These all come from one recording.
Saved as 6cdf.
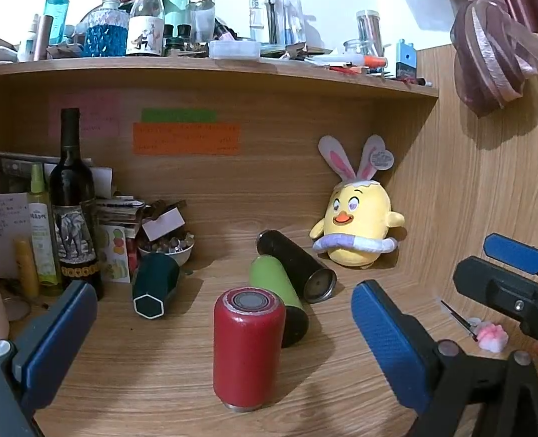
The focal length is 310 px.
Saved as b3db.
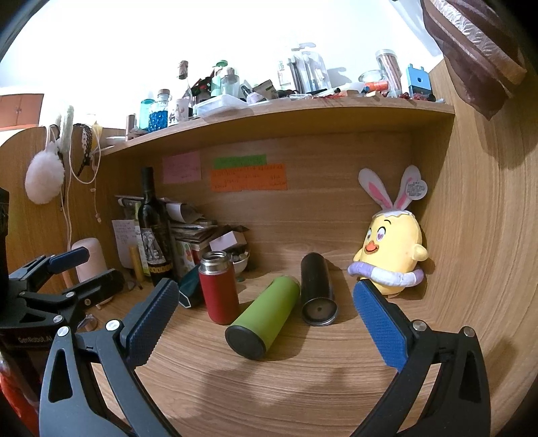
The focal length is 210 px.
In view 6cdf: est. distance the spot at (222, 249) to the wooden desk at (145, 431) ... 46 cm
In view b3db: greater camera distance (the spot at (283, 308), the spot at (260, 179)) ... the spot at (260, 179)
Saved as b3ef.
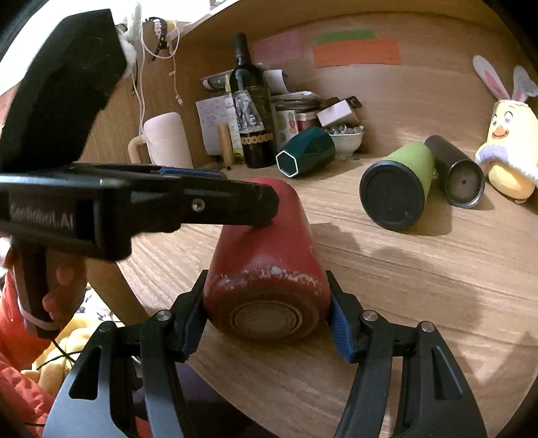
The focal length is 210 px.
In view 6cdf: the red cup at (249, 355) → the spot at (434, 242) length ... 44 cm
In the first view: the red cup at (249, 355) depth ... 24 cm
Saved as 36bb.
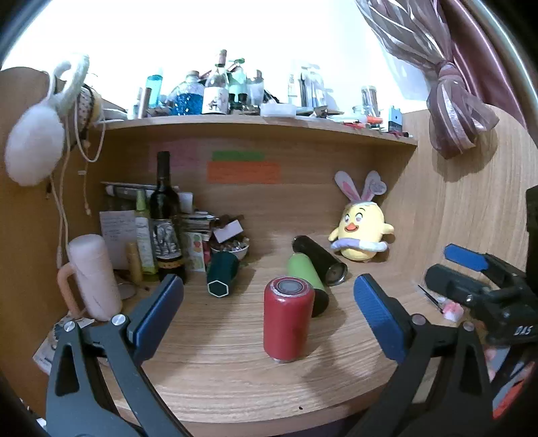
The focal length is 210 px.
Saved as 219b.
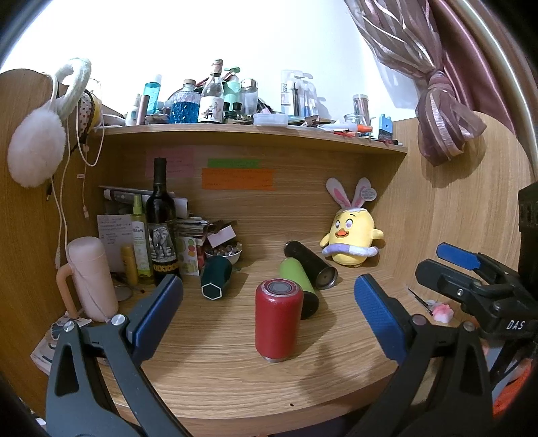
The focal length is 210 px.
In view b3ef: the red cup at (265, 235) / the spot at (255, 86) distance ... 36 cm
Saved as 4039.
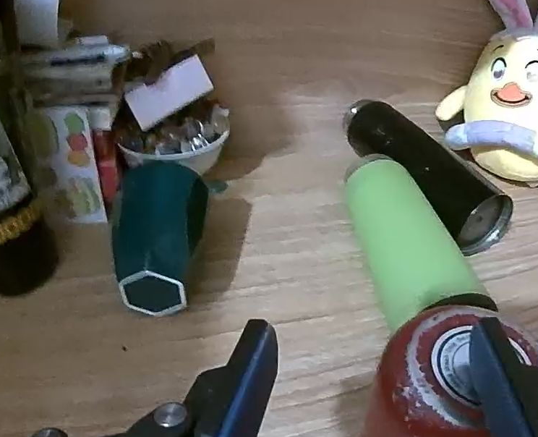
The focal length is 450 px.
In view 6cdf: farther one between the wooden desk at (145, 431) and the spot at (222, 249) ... the spot at (222, 249)
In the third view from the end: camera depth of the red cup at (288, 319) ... 22 cm
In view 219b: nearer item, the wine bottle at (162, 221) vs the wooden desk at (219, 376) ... the wooden desk
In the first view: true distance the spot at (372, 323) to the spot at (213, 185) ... 55 cm
